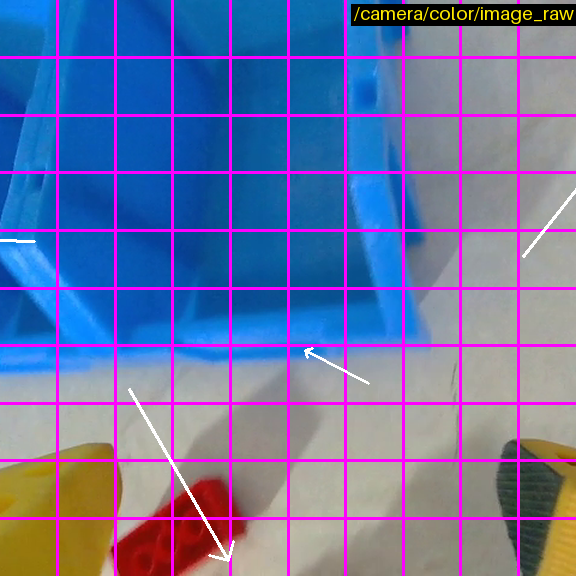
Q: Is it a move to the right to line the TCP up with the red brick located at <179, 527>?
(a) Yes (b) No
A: b
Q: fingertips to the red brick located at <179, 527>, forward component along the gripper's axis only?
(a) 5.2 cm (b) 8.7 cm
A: b
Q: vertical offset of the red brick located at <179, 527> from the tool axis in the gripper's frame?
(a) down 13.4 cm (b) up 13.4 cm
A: a
